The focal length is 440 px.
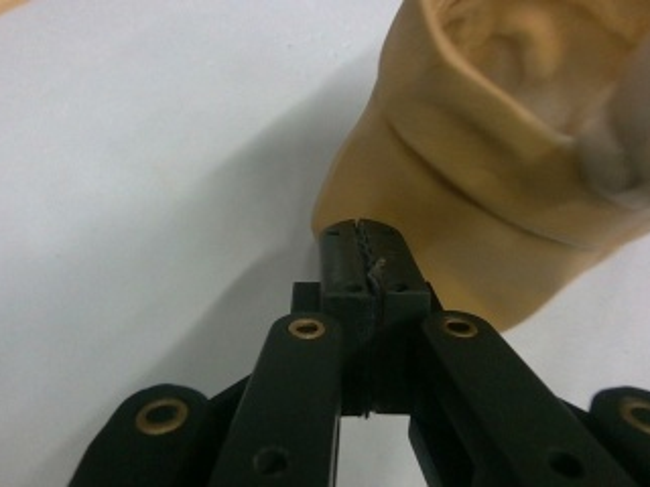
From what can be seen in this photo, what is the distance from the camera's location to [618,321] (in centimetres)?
14.3

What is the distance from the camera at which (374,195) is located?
0.087m

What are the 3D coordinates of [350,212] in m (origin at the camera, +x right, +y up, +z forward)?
(0.005, 0.007, 0.097)

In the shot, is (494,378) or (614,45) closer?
(494,378)

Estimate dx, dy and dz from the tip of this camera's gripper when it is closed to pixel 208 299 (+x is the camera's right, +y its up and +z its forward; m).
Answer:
(-0.041, -0.009, 0.012)

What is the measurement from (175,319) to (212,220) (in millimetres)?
33

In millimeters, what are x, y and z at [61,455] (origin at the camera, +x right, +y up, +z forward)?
(-63, -50, 102)

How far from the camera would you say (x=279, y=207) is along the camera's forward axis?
14.2 centimetres

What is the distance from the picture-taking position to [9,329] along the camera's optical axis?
0.368 feet

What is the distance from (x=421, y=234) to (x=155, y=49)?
0.450 feet

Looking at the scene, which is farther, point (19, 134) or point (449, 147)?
point (19, 134)

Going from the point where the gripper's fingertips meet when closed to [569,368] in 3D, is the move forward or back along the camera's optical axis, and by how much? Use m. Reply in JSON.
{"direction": "forward", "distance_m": 0.020}

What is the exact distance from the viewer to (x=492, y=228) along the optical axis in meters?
0.082

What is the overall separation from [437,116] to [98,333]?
101 millimetres

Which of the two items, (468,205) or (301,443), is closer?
(301,443)

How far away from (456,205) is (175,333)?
0.265 feet

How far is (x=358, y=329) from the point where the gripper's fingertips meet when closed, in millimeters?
37

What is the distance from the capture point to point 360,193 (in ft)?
0.296

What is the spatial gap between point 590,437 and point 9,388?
0.123 metres

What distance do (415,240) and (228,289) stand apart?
0.063 m

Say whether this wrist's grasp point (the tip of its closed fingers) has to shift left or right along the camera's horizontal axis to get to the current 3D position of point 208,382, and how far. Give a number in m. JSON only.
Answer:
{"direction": "left", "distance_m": 0.038}

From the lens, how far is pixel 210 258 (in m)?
0.130

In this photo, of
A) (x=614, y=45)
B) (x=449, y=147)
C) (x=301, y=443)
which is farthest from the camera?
(x=614, y=45)

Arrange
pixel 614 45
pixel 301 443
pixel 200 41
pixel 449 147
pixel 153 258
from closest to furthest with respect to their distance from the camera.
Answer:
pixel 301 443, pixel 449 147, pixel 614 45, pixel 153 258, pixel 200 41

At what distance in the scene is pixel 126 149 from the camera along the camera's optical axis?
0.469 feet

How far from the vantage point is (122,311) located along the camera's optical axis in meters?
0.119

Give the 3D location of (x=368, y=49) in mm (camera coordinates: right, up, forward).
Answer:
(18, 81, 183)
